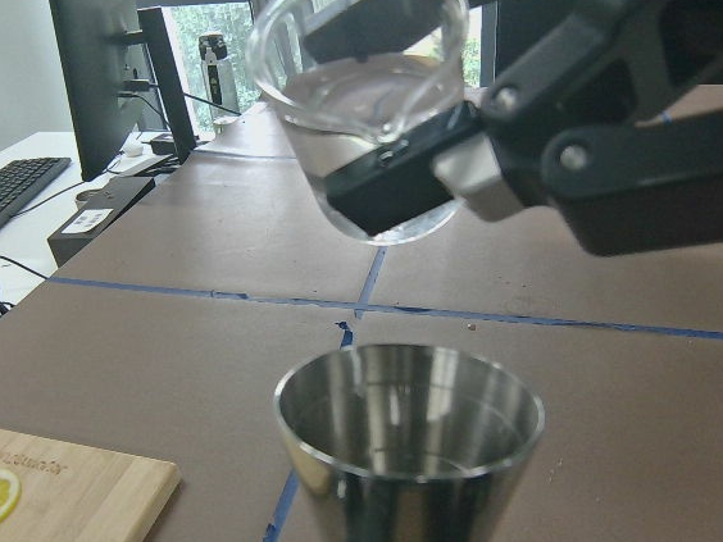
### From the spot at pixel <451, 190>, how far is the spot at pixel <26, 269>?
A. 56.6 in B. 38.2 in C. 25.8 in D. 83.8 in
B

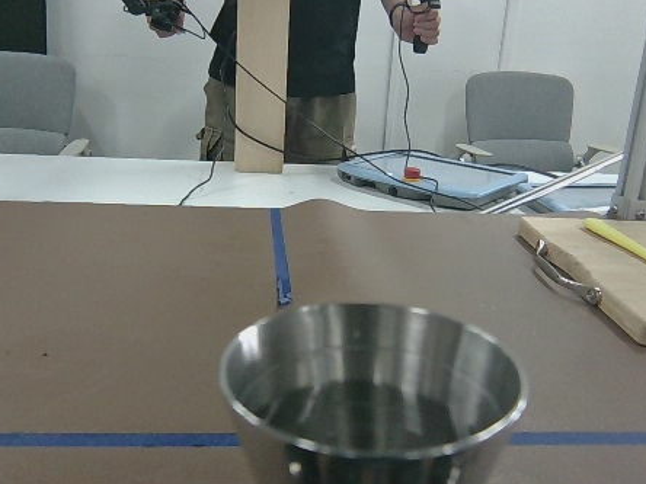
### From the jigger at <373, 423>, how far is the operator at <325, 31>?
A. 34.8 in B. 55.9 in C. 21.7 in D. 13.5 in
B

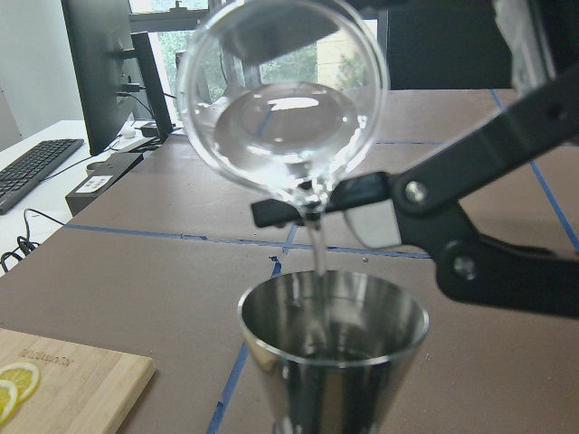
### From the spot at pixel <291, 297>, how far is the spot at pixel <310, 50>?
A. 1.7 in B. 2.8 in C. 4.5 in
C

